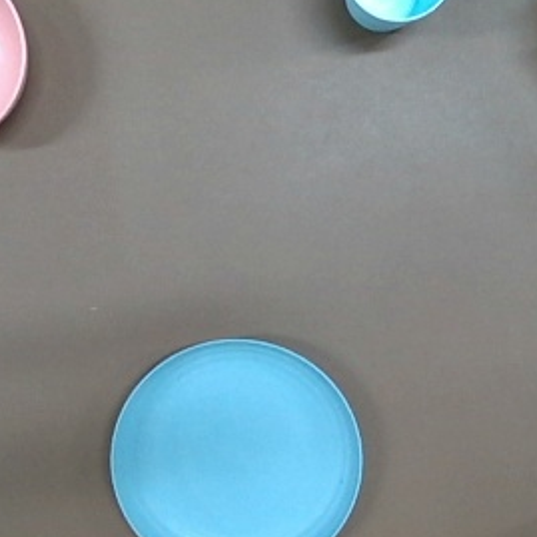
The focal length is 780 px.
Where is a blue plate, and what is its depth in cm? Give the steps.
Pixel: (234, 440)
Opposite edges: (112, 461), (362, 461)
Span in the image = 362 − 112 = 250 px
Physical span ≈ 20.2 cm
Depth = focal length × physical span / span in the image = 780 × 20.2 / 250 = 63.0 cm
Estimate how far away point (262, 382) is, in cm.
62.4
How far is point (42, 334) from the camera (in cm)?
62.3
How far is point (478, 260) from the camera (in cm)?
61.5
